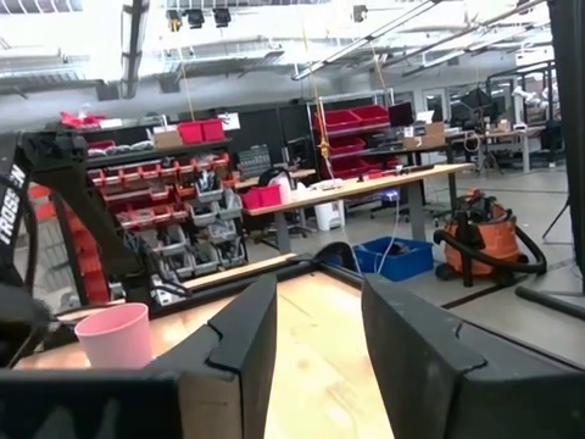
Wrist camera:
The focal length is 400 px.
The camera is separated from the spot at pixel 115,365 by 43 centimeters.
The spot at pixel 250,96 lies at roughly 510 centimeters from the camera.
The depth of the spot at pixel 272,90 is 517 centimeters.
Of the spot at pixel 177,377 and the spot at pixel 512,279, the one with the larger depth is the spot at pixel 512,279.
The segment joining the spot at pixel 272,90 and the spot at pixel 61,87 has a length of 254 centimeters.
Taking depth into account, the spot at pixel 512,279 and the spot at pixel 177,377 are 287 centimeters apart.
